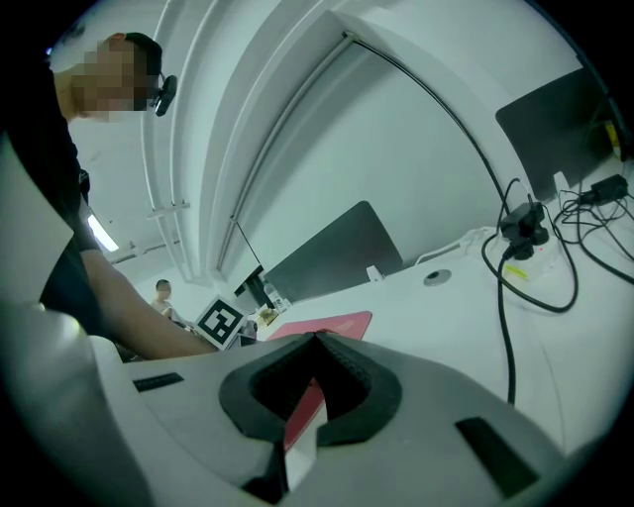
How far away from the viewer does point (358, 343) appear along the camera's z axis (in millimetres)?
87

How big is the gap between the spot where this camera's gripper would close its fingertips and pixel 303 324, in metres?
0.447

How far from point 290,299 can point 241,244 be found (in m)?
1.122

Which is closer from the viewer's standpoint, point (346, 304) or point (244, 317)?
point (244, 317)

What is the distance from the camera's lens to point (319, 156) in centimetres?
71.7

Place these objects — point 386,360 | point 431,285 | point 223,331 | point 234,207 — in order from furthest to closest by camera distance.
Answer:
1. point 234,207
2. point 431,285
3. point 223,331
4. point 386,360

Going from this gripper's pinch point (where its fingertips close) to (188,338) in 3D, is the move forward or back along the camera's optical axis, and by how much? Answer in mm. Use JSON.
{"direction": "forward", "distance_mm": 59}

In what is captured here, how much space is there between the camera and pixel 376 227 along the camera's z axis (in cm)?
42.7

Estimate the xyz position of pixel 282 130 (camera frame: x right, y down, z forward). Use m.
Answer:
(-0.214, -0.791, 0.774)

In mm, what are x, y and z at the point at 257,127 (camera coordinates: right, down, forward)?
(-374, -803, 734)

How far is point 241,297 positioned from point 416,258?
1.565m

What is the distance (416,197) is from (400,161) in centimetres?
16.2

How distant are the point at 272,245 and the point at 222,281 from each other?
2107 mm

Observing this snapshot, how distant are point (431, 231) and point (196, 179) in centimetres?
182.9

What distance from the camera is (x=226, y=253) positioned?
6.806 feet

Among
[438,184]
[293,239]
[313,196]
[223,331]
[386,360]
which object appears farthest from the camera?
[293,239]

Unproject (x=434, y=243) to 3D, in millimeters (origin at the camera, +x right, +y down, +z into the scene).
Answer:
(505, -53, 548)

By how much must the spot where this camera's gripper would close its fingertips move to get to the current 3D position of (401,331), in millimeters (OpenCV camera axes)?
(155, 80, 119)

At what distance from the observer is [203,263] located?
2475 mm

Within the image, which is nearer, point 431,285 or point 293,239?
point 431,285

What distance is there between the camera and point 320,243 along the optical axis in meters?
0.572

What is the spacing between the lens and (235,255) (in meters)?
1.878

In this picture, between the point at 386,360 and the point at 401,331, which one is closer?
the point at 386,360

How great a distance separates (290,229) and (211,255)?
1.899 metres

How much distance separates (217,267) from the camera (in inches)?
104.50

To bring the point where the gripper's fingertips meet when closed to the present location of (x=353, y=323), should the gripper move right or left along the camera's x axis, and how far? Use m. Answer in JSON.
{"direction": "right", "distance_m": 0.095}

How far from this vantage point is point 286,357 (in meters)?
0.072
